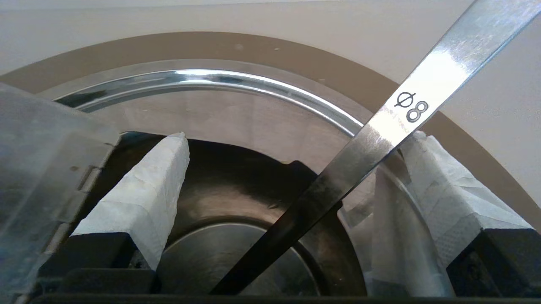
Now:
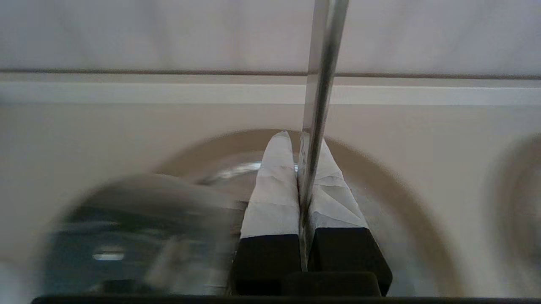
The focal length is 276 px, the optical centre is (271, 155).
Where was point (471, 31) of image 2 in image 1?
out of view
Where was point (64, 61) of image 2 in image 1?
out of view
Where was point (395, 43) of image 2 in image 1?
out of view
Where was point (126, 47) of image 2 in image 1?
out of view
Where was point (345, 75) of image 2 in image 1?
out of view
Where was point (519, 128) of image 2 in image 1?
out of view
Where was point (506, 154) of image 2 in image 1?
out of view
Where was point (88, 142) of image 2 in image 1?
out of view
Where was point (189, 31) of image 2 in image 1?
out of view
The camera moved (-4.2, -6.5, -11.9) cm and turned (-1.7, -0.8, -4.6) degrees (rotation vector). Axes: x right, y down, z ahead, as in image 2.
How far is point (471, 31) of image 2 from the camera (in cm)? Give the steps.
In image 1: out of view, so can't triangulate
Depth ≈ 28.4 cm
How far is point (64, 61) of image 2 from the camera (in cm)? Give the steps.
In image 1: out of view, so can't triangulate
Depth ≈ 30.1 cm
